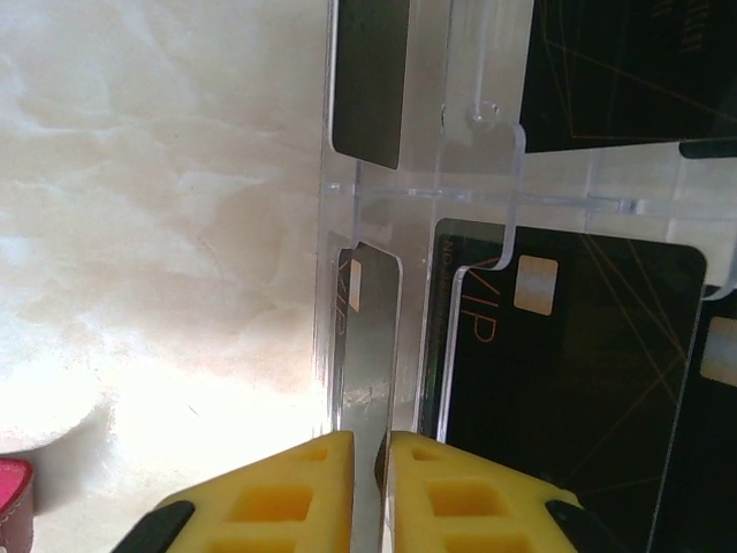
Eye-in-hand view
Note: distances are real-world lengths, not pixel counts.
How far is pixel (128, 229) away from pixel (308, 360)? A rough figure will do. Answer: 6 centimeters
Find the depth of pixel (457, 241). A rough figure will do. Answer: 10 centimeters
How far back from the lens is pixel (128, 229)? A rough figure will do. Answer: 12 centimeters
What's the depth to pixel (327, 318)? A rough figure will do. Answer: 13 centimeters
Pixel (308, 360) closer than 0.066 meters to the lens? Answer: no
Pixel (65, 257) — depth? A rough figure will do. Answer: 12 centimeters
